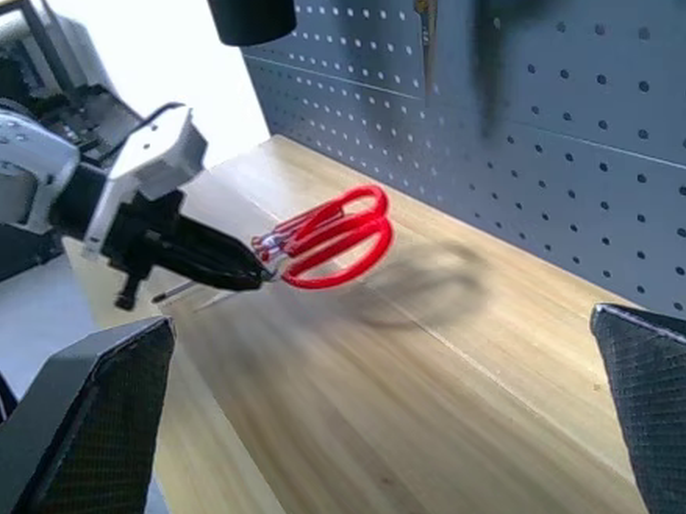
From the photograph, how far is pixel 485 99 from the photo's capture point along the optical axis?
400 millimetres

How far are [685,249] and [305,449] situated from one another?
23.2cm

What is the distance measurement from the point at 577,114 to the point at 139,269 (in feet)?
0.95

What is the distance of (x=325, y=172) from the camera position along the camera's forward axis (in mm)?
659

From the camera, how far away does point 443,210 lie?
51.6cm

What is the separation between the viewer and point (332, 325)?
44.0cm

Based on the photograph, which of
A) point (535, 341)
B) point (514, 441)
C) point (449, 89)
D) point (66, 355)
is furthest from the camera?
point (449, 89)

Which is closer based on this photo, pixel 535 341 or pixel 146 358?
pixel 146 358

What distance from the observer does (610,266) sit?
37.4 cm

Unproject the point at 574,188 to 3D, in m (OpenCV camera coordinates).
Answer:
(0.136, -0.040, 0.369)

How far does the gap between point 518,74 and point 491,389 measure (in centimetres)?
18.1

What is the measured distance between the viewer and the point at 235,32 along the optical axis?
1.518 ft

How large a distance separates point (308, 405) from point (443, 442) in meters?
0.10

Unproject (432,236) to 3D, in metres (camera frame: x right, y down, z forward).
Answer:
(0.071, -0.016, 0.494)

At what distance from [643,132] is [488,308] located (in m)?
0.14

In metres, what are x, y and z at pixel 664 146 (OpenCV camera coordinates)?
(0.154, -0.053, 0.300)

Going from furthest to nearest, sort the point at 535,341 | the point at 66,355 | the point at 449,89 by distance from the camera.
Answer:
the point at 449,89 > the point at 535,341 > the point at 66,355

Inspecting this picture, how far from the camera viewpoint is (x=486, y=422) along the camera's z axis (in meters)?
0.33

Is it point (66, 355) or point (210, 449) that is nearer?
point (66, 355)

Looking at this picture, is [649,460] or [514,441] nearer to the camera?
[649,460]

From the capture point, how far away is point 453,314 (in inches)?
16.11

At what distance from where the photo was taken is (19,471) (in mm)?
60

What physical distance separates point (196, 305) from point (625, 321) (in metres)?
0.45
